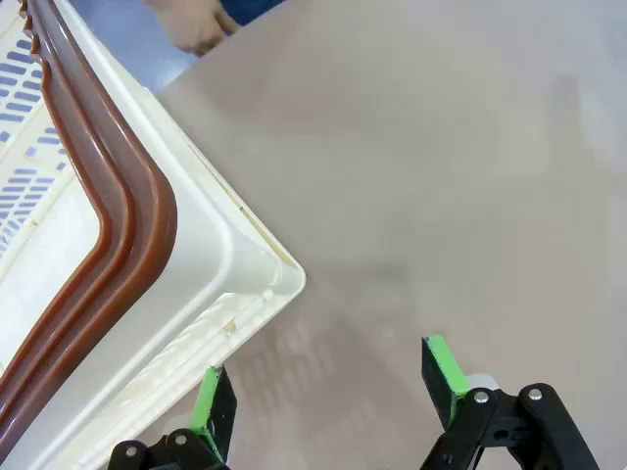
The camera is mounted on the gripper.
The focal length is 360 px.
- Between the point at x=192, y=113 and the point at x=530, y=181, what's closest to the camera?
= point at x=530, y=181
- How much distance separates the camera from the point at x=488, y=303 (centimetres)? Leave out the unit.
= 23.4
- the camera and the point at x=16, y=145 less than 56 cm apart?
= yes
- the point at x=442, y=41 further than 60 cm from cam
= no
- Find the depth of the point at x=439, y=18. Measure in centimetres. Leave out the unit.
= 27.7
